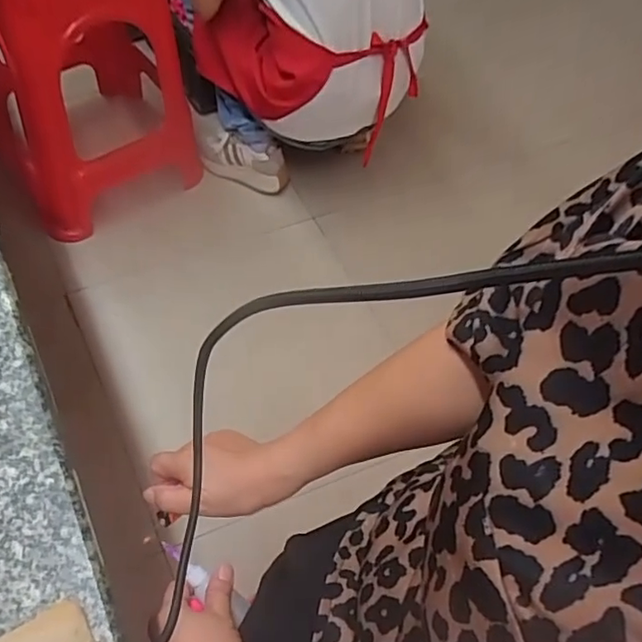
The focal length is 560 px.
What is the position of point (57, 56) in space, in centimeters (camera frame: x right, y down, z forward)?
(-51.6, -49.1, 111.1)

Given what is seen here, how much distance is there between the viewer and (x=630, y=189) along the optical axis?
0.972 ft

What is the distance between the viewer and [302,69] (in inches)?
46.37

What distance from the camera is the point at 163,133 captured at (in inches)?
52.39

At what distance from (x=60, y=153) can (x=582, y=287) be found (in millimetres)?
1226

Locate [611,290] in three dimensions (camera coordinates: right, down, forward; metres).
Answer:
(0.092, -0.006, 0.208)

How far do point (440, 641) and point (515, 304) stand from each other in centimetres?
22.0

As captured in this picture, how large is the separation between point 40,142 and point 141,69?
1.572 feet

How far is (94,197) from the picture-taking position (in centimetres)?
126.7

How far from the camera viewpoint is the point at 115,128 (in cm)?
161.6

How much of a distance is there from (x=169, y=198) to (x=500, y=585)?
52.19 inches

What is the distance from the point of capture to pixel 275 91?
4.002 feet

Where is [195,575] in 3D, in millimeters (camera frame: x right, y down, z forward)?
(-102, 207, 412)

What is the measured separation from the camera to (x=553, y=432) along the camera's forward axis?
21.1cm

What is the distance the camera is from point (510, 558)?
19.8 centimetres

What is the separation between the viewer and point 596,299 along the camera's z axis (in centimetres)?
21.3
